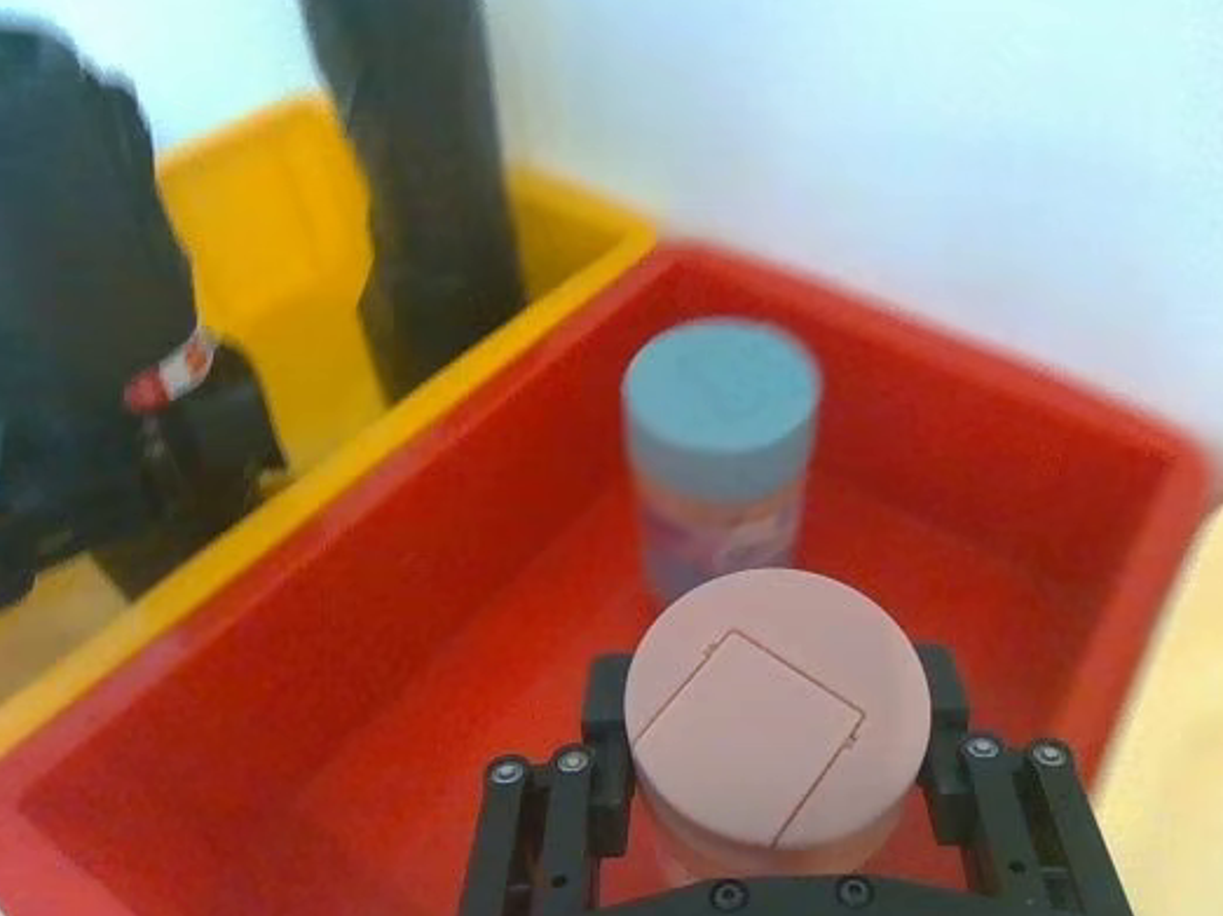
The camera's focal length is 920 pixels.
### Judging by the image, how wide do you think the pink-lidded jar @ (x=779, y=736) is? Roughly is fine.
around 5cm

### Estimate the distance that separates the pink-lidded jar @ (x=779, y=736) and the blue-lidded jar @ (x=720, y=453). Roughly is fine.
around 9cm

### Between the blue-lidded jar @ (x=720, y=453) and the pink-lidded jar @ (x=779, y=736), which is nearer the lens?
the pink-lidded jar

